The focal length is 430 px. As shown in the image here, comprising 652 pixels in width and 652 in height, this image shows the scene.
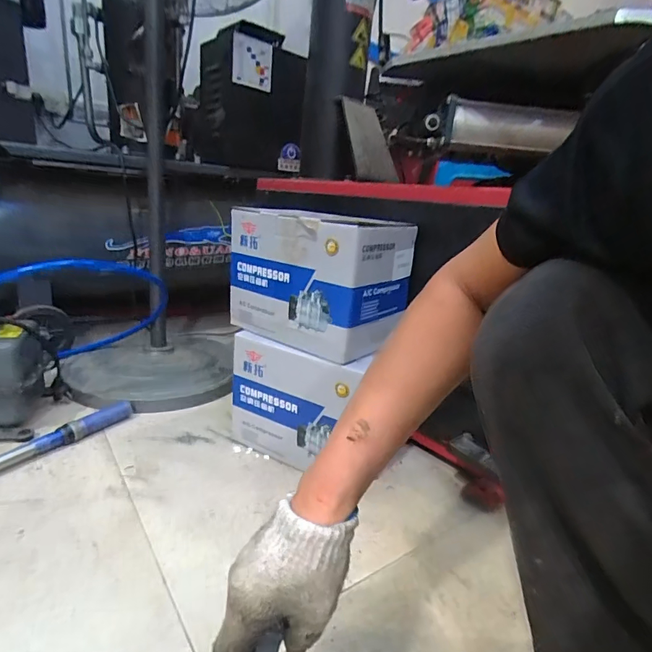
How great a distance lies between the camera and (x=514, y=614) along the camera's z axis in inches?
20.26

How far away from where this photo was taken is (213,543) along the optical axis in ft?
1.916

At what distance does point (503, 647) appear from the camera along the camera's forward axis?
1.553 feet

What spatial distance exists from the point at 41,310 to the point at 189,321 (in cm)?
63.4

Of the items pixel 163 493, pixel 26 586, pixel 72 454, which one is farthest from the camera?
pixel 72 454

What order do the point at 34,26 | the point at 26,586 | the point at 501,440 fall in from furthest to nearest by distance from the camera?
the point at 34,26
the point at 26,586
the point at 501,440

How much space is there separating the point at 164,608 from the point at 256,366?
1.227 ft

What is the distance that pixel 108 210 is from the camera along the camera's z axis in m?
1.067

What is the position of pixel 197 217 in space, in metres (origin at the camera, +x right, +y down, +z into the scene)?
(-0.382, -0.323, 1.271)

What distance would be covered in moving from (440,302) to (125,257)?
40.74 inches

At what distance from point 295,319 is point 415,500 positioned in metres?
0.369

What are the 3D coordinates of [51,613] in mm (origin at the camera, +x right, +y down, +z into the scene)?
(-308, 322, 477)

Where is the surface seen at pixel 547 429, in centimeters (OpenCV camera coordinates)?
(13.9, 6.5, 26.8)

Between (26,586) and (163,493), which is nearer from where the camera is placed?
(26,586)

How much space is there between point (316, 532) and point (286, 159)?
123.3 centimetres

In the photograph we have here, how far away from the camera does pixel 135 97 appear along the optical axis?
101.0cm

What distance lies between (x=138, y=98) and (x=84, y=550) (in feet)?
3.139

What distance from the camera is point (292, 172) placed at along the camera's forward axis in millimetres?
1347

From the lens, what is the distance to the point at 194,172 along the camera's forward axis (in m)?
1.131

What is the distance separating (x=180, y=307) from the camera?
1.596 m

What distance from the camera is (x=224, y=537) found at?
1.954 ft

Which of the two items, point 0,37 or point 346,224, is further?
point 0,37

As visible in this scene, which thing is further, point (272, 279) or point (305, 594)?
point (272, 279)
